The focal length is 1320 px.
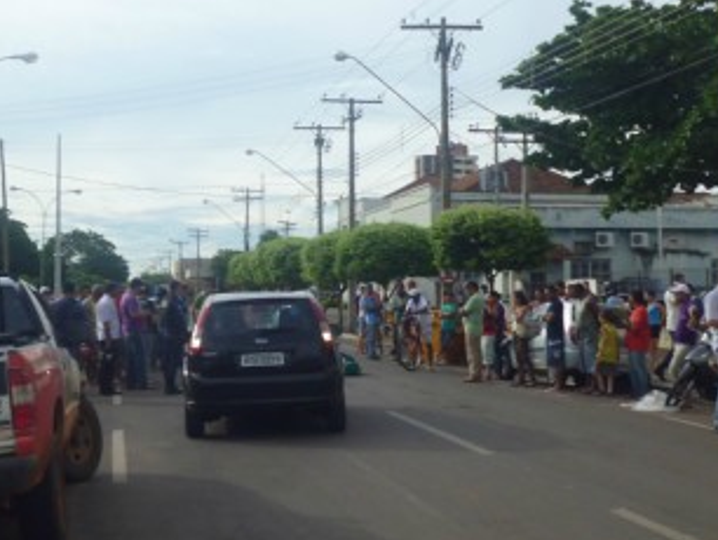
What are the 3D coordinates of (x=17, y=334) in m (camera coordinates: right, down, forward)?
(-2.55, 0.48, 9.77)

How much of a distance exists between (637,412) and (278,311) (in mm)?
6012

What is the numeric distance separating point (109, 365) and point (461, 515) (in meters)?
11.7

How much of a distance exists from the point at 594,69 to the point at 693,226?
3078 cm

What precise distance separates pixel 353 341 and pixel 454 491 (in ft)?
122

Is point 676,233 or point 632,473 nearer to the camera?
point 632,473

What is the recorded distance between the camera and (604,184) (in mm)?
39580

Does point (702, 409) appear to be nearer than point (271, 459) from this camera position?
No

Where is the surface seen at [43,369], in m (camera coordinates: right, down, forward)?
(-2.01, 0.63, 8.35)

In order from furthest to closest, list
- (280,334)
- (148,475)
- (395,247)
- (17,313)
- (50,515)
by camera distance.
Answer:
(395,247) > (280,334) > (148,475) > (17,313) > (50,515)

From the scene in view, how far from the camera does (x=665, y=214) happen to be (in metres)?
66.8

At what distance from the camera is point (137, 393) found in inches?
826

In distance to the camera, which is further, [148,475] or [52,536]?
[148,475]

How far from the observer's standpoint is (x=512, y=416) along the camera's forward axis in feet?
55.7

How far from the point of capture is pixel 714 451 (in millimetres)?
13740

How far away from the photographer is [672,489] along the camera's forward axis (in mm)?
10910

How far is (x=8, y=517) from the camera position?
9817 millimetres

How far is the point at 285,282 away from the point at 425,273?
24103mm

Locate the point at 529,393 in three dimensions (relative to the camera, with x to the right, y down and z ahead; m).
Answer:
(2.70, 1.96, 21.36)

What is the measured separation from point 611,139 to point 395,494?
29.2m

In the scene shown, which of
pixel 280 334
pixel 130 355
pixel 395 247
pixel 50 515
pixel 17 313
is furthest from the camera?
pixel 395 247

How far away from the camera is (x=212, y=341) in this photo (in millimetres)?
14691

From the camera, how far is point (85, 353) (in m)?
20.0
